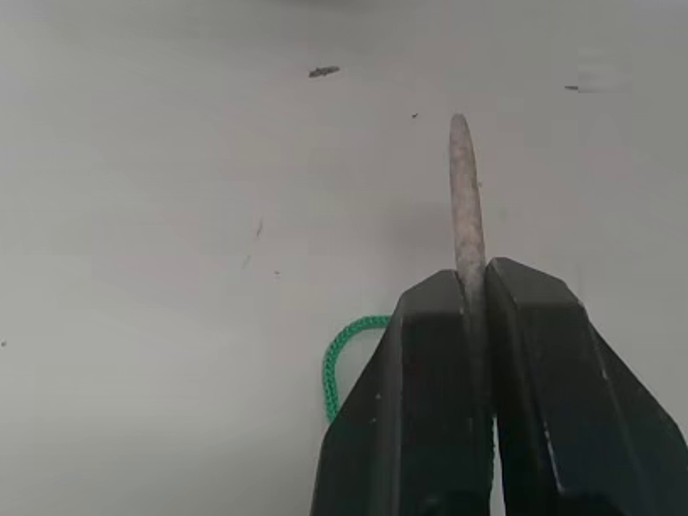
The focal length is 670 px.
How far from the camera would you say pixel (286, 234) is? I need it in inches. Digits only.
5.2
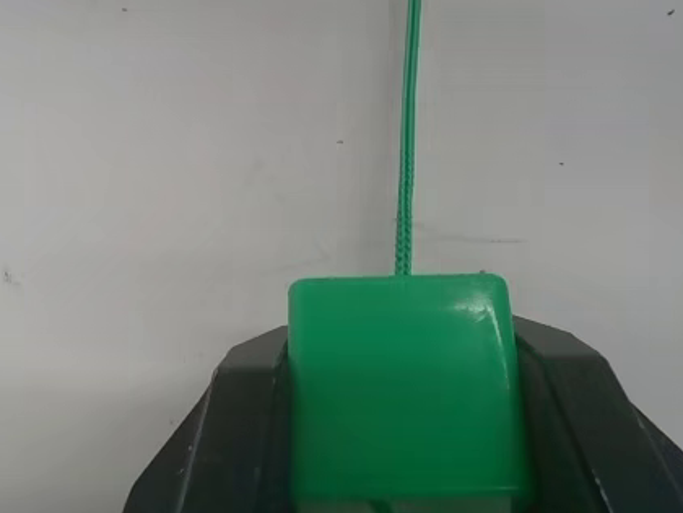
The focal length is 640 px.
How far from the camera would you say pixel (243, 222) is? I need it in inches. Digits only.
4.4
